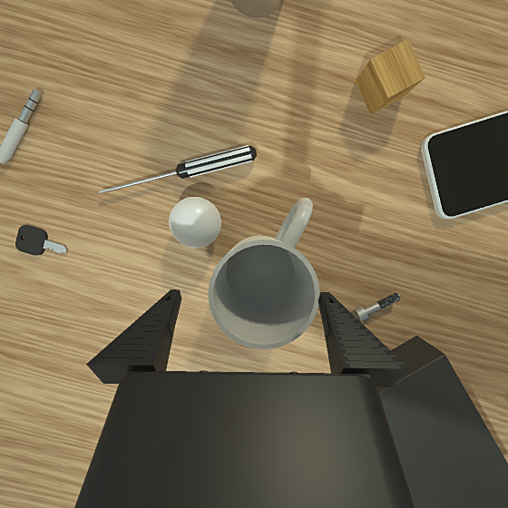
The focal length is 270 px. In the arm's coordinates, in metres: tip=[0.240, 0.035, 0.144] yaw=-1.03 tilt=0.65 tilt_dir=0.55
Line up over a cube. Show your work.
Cube: at (389, 76)
Spot straight below the gripper: (251, 267)
Gap right in the picture ~ 0.103 m
Gap up in the picture ~ 0.154 m
Picture right, in the arm's axes = (cos(yaw), sin(yaw)) = (cos(-1.03), sin(-1.03)) = (0.515, -0.857)
Picture up, in the arm's axes = (-sin(yaw), cos(yaw)) = (0.857, 0.515)
Move = gap right * picture right + gap up * picture up = 0.103 * (0.515, -0.857) + 0.154 * (0.857, 0.515) = (0.185, -0.009) m
Goal = tip + move = (0.240, 0.035) + (0.185, -0.009) = (0.425, 0.026) m
Length of the move = sqrt(0.185**2 + (-0.009)**2) = 0.185 m
Lined up before moving (within 0.02 m)? 0.185 >= 0.02, so no
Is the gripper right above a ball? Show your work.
Ball: at (194, 222)
Spot straight below the gripper: (251, 267)
Gap right in the picture ~ -0.044 m
Gap up in the picture ~ 0.040 m
Picture right, in the arm's axes = (cos(yaw), sin(yaw)) = (cos(-1.03), sin(-1.03)) = (0.515, -0.857)
Picture up, in the arm's axes = (-sin(yaw), cos(yaw)) = (0.857, 0.515)
Move = gap right * picture right + gap up * picture up = -0.044 * (0.515, -0.857) + 0.040 * (0.857, 0.515) = (0.012, 0.058) m
Goal = tip + move = (0.240, 0.035) + (0.012, 0.058) = (0.252, 0.093) m
Length of the move = sqrt(0.012**2 + 0.058**2) = 0.059 m
Lined up (within 0.02 m)? 0.059 >= 0.02, so no
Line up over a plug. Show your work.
Plug: at (18, 128)
Spot straight below the gripper: (251, 267)
Gap right in the picture ~ -0.203 m
Gap up in the picture ~ 0.117 m
Picture right, in the arm's axes = (cos(yaw), sin(yaw)) = (cos(-1.03), sin(-1.03)) = (0.515, -0.857)
Picture up, in the arm's axes = (-sin(yaw), cos(yaw)) = (0.857, 0.515)
Move = gap right * picture right + gap up * picture up = -0.203 * (0.515, -0.857) + 0.117 * (0.857, 0.515) = (-0.004, 0.234) m
Goal = tip + move = (0.240, 0.035) + (-0.004, 0.234) = (0.236, 0.269) m
Length of the move = sqrt((-0.004)**2 + 0.234**2) = 0.234 m
Lined up before moving (within 0.02 m)? 0.234 >= 0.02, so no
